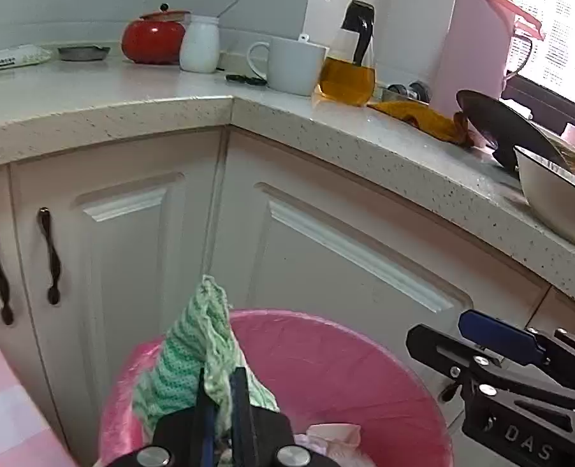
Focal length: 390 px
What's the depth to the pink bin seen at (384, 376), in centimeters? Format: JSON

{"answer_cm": 32}

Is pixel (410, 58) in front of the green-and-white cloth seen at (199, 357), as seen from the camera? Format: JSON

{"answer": false}

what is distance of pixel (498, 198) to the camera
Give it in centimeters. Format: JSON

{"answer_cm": 35}

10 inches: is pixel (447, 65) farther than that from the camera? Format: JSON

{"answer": true}

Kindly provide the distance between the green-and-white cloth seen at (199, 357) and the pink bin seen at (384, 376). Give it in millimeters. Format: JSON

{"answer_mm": 246}

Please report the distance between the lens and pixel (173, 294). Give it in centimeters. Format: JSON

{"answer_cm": 60}

